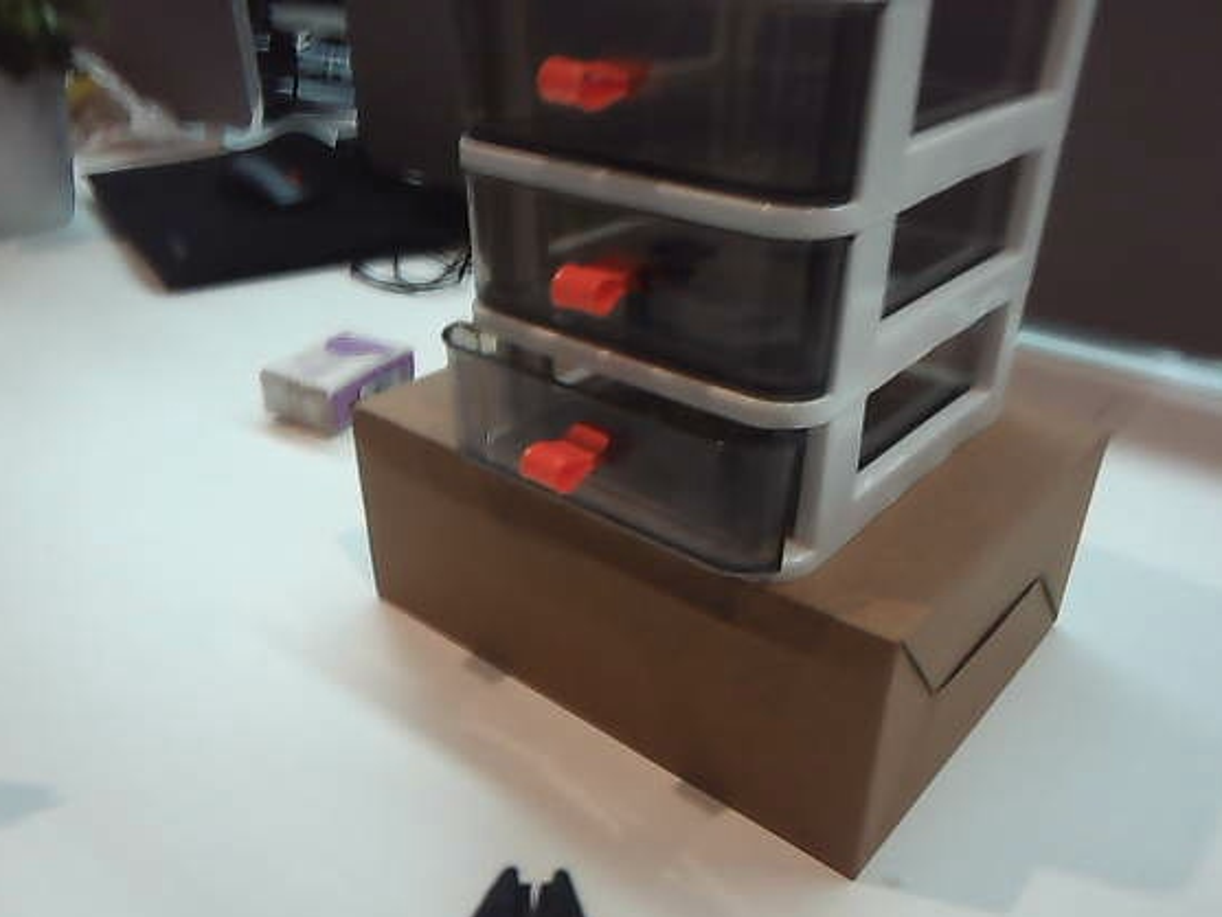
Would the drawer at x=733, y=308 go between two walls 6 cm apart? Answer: yes
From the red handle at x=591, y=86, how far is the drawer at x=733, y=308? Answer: 6.3 cm
